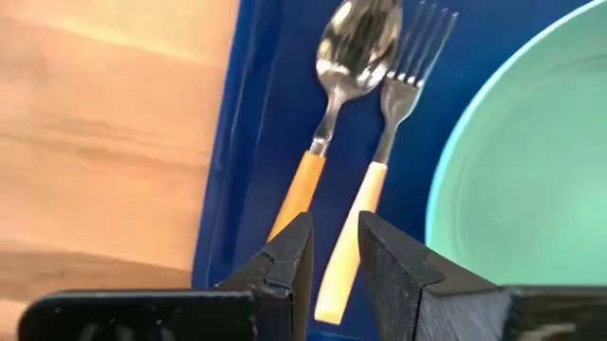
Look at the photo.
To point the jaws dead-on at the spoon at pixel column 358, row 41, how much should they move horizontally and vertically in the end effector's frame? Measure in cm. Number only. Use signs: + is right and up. (1.7, 6.4)
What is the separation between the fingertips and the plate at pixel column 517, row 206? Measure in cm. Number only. 16.3
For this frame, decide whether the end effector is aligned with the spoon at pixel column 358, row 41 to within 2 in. Nope
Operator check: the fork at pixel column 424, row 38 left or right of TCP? right
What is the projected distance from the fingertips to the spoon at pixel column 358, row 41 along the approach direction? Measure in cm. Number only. 8.9
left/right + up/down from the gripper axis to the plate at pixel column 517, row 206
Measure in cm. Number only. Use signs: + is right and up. (13.0, -4.0)
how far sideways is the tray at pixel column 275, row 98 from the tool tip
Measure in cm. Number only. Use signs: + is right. -3.1
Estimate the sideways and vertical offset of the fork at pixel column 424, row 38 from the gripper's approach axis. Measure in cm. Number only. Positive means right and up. (5.8, 6.6)
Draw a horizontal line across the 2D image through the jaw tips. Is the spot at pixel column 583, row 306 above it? Nope
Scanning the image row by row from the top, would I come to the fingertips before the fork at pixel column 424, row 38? Nope
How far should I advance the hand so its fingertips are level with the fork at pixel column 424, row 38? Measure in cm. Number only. 10.4
